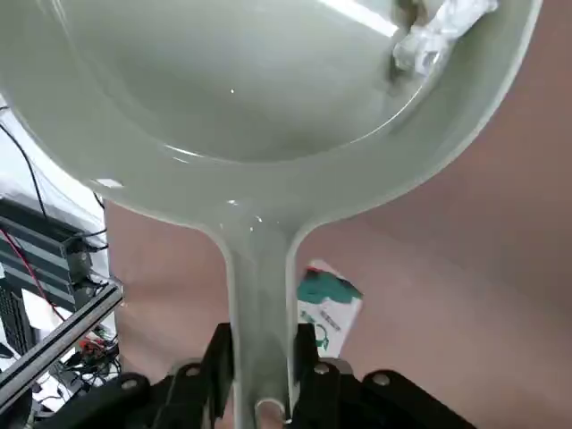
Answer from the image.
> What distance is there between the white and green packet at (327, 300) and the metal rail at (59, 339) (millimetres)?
Approximately 523 millimeters.
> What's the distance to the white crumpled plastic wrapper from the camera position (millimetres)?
Approximately 163 millimeters.
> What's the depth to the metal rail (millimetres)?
Approximately 660 millimeters.
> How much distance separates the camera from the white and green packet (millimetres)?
Approximately 563 millimeters.
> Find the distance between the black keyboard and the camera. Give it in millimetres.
Approximately 1122 millimeters.
